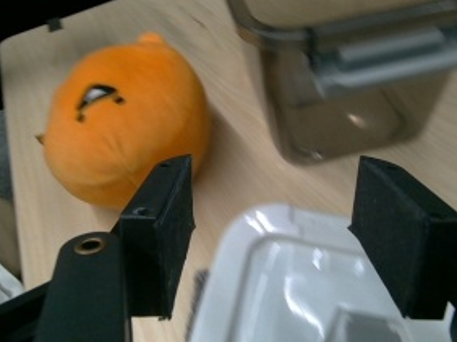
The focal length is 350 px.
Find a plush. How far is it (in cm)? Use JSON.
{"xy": [128, 114], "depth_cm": 22.0}
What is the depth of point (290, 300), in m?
0.18
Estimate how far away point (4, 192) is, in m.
1.27
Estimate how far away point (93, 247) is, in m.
0.07
